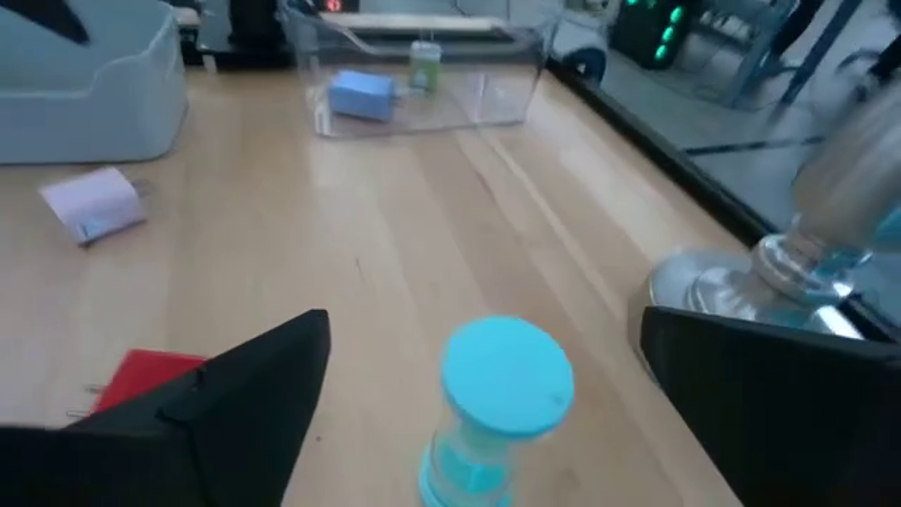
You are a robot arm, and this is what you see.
Before I do anything, I need to know how wide the round cap near (508,386) is. (in cm) Tell me briefly.

I'd say 4.4 cm.

Order the round cap near (508,386) and the red block near (148,366) by distance to the camera: which is closest? Tell me briefly.

Looks like the round cap.

